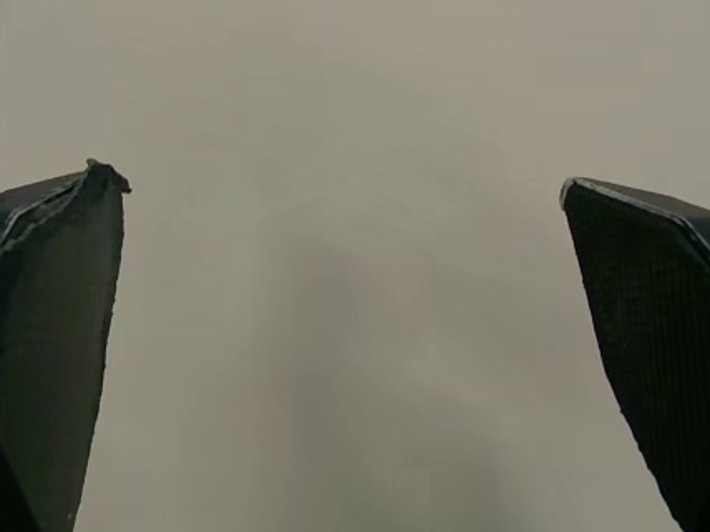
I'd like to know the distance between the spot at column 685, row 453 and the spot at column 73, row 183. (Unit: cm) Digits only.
7.9
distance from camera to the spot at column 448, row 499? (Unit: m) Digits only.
0.096
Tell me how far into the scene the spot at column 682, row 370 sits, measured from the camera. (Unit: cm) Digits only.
7.3
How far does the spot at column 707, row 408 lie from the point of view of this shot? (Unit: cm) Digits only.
7.0
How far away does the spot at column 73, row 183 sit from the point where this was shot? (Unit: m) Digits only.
0.082
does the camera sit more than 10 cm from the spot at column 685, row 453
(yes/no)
No.
